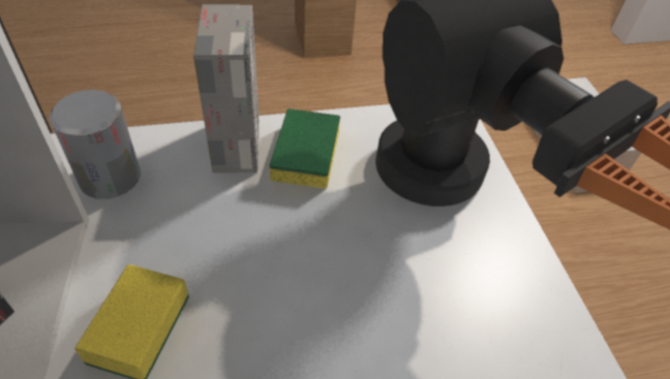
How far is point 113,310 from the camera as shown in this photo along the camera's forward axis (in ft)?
1.62

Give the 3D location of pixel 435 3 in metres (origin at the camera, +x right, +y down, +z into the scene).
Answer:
(0.081, -0.150, 0.442)

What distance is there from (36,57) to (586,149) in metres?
2.54

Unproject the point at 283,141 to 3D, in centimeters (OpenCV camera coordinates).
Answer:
(-6.5, -5.9, 67.4)

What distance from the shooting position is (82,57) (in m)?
2.37

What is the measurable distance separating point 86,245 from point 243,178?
19.7 centimetres

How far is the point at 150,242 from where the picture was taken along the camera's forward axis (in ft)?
1.94

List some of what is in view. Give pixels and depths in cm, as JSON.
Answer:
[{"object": "box", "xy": [229, 87], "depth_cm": 57.4}, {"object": "sponge", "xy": [133, 323], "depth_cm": 48.8}]

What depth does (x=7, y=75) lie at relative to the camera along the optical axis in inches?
17.55

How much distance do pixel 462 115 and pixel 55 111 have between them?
1.414 ft

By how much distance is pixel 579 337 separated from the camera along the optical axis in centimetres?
54.6

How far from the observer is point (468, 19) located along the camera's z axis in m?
0.44

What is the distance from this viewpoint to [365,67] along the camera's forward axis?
243.2 centimetres

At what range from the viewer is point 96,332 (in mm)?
479

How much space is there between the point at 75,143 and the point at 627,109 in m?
0.51
